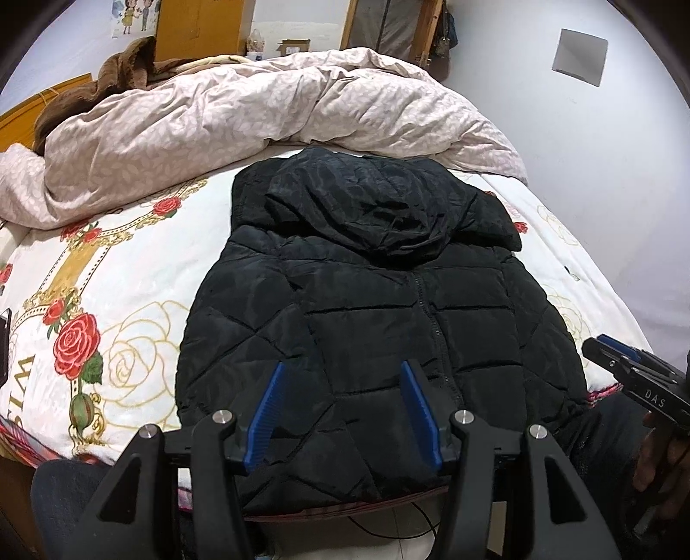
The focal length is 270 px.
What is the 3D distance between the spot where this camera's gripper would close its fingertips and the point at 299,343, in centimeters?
11.6

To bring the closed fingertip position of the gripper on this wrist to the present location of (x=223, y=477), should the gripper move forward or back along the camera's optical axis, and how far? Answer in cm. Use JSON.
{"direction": "back", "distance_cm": 8.0}

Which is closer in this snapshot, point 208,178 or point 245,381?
point 245,381

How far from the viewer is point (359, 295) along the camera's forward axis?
28.3 centimetres

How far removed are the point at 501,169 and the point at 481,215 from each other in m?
0.471

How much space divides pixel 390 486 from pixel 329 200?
33.5 centimetres

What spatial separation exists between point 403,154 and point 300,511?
78.7 cm

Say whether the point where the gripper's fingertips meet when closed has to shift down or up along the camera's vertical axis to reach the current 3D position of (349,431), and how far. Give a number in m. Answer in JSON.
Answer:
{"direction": "down", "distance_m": 0.081}

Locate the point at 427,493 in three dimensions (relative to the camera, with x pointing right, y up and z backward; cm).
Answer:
(7.6, -17.6, -17.9)

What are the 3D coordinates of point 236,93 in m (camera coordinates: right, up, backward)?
(-0.225, 0.436, -0.417)

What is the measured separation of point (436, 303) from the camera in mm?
295

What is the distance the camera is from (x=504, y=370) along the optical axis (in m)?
0.251

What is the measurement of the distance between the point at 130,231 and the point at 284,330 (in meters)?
0.363

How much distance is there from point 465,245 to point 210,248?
38.9 centimetres

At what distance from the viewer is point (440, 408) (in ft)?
0.257

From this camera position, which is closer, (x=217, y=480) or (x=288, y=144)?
(x=217, y=480)

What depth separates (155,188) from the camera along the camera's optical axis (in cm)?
41.7

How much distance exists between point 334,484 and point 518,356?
0.825 feet

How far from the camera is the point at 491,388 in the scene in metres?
0.236

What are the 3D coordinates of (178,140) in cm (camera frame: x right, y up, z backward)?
(-31.5, 29.9, -37.6)

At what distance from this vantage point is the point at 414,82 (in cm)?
58.2

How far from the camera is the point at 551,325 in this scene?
0.964 ft

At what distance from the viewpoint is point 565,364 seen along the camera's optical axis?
25.5 centimetres

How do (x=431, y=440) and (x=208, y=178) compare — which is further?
(x=208, y=178)

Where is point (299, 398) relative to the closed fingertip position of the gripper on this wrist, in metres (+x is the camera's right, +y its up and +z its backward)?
(-0.034, -0.052, -0.078)

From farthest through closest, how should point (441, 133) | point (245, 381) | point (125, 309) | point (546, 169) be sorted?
point (546, 169)
point (441, 133)
point (125, 309)
point (245, 381)

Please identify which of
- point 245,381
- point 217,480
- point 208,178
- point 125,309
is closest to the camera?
point 217,480
